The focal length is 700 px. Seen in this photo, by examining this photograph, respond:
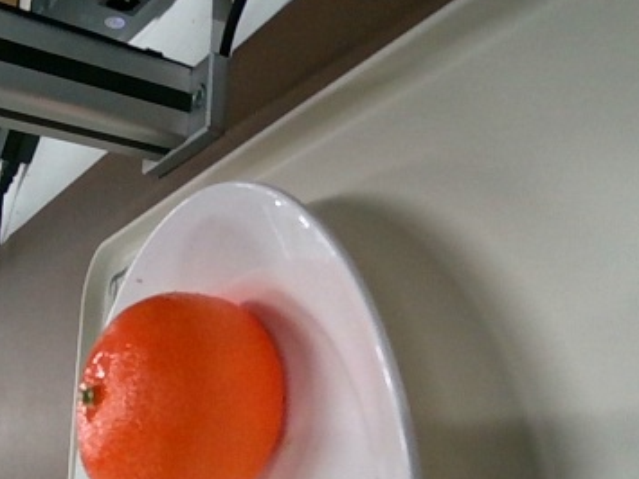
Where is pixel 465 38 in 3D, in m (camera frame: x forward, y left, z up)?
(0.199, -0.041, 0.056)

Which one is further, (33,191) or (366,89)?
(33,191)

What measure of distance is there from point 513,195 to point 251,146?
131 millimetres

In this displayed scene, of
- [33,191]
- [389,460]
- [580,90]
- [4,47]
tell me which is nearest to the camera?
[389,460]

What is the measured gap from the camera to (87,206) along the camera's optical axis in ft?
1.584

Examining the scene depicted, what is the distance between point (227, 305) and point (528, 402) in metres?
0.108

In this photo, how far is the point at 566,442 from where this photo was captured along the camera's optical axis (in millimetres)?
152

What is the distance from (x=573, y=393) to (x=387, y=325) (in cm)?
6.6

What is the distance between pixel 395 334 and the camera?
20.5 centimetres

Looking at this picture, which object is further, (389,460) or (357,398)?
(357,398)

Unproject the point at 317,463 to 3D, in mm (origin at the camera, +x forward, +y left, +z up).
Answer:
(211, 1, -69)

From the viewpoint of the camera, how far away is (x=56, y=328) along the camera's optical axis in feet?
1.643

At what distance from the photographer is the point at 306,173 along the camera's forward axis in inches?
10.17

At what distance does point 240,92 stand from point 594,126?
0.188 m

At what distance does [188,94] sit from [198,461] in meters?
0.193

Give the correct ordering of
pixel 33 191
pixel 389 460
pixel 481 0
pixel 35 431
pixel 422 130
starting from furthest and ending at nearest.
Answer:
1. pixel 33 191
2. pixel 35 431
3. pixel 422 130
4. pixel 481 0
5. pixel 389 460

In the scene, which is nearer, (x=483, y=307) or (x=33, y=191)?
(x=483, y=307)

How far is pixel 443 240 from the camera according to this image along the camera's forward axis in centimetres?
19.6

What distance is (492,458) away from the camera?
0.550 ft

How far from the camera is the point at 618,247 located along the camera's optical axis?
15.2cm

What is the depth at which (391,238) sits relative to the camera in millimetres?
214

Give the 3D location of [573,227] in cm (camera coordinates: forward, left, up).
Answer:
(16.3, -5.9, 0.3)

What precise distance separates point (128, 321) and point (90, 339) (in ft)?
0.675
